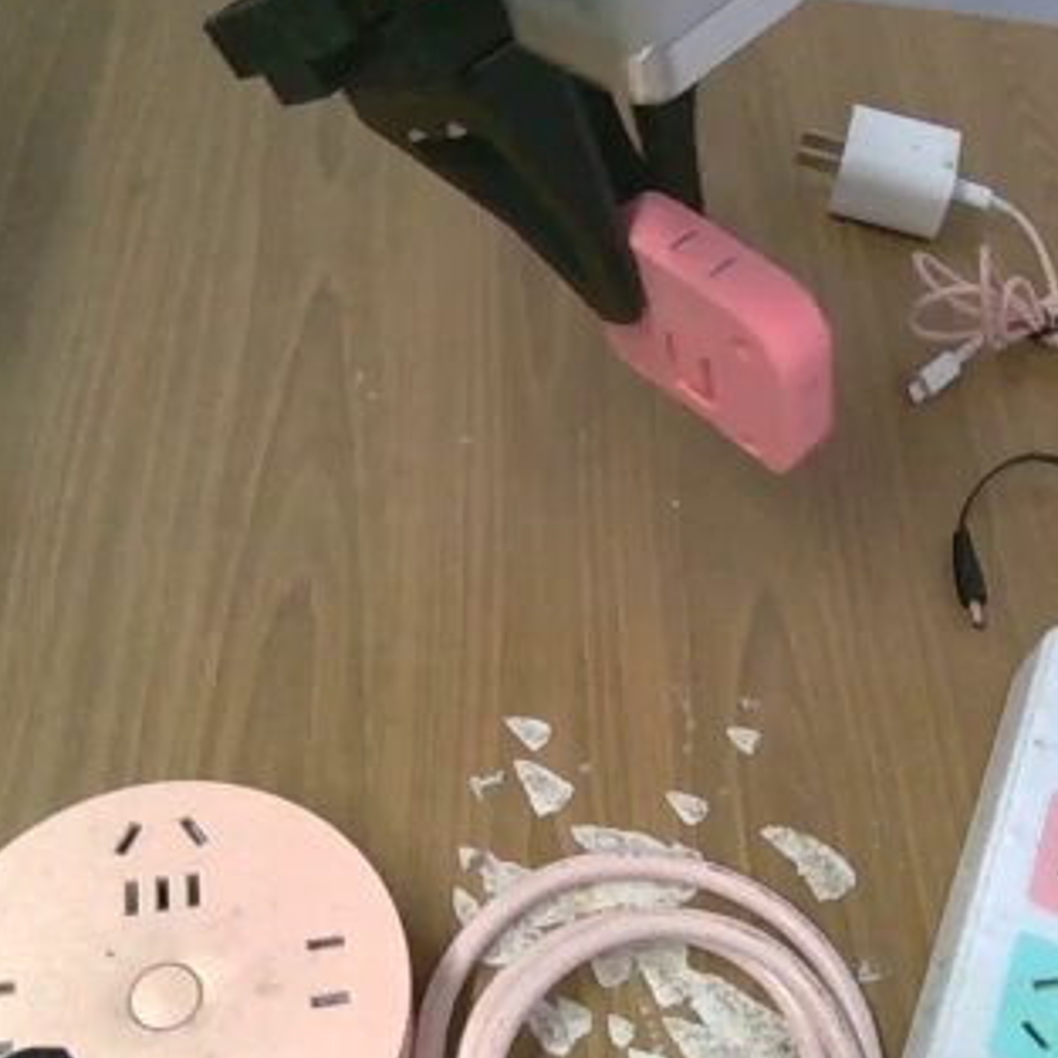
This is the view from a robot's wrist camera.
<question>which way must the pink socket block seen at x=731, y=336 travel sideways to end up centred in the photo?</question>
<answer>Left.</answer>
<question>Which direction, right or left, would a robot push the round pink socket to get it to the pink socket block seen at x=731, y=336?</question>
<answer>Right.</answer>
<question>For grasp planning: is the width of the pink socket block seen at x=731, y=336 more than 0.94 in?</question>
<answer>Yes.</answer>
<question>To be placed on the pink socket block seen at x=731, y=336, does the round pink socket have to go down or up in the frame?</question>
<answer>Up.</answer>
